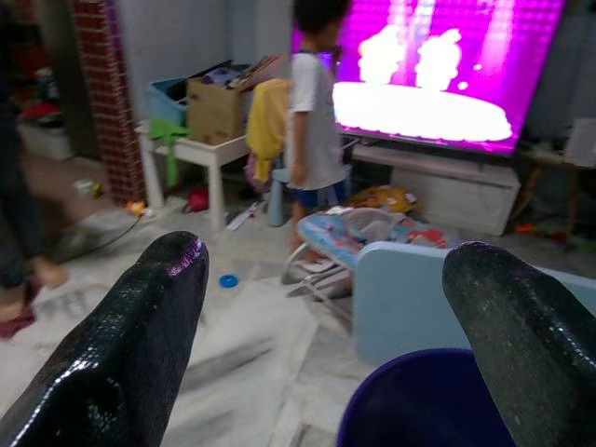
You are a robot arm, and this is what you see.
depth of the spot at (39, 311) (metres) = 1.095
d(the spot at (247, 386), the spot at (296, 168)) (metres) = 0.600
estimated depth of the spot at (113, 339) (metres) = 0.058
